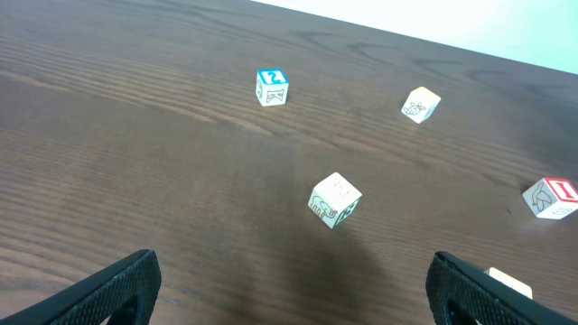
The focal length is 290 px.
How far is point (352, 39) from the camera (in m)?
0.500
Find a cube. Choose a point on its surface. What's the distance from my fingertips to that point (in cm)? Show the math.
Where the fingertips would meet: pixel (288, 266), depth ≈ 9.5 cm
Cube: pixel (334, 199), depth ≈ 23.4 cm
Forward = object depth - fingertip depth = 23.4 - 9.5 = 13.9 cm
Right of the fingertips ≈ 3.5 cm
Down from the fingertips ≈ -0.4 cm
Total distance = √(forward² + right² + down²) = √(13.9² + 3.5² + (-0.4)²) = 14.3 cm
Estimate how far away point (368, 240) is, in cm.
24.9
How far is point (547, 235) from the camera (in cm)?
28.5
